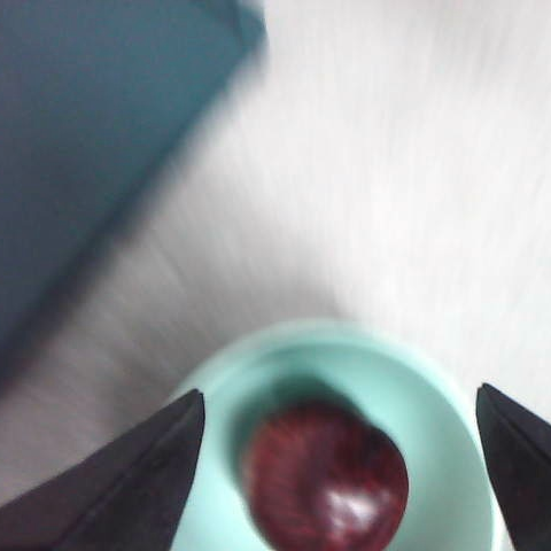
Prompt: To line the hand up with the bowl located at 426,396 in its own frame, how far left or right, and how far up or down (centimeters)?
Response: right 3.2 centimetres; down 4.4 centimetres

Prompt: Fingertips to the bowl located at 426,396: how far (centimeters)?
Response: 8.7 centimetres

